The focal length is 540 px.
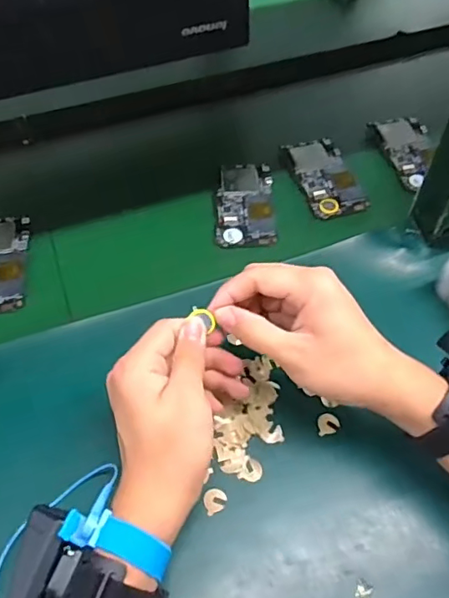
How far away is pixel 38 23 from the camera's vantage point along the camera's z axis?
0.557 m

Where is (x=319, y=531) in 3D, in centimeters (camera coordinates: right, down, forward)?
(7.1, 17.4, 39.5)

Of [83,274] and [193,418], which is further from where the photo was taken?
[83,274]

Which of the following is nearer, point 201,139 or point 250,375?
point 250,375

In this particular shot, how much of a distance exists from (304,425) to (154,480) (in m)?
0.153

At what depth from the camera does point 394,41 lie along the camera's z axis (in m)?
0.801

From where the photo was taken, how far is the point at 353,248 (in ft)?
1.783

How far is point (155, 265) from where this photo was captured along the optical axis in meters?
0.552

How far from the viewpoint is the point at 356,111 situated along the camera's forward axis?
86.5cm

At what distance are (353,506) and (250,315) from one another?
170 millimetres

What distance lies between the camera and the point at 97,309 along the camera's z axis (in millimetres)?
520

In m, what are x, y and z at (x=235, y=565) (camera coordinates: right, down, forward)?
(0.008, 0.194, 0.385)

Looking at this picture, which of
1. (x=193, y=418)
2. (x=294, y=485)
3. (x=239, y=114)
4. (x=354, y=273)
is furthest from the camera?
(x=239, y=114)

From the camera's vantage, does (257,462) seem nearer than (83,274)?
Yes

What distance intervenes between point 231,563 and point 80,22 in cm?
54.5

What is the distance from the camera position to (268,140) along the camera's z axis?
36.31 inches

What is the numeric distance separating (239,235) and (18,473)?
1.014 ft

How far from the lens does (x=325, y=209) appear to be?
0.589 meters

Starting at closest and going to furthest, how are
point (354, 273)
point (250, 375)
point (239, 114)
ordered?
point (250, 375)
point (354, 273)
point (239, 114)

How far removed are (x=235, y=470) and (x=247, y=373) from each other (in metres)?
0.085

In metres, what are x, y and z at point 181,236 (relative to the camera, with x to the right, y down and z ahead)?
(-0.045, -0.066, 0.572)

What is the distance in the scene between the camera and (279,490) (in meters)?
0.414

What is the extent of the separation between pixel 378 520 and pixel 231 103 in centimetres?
73.0
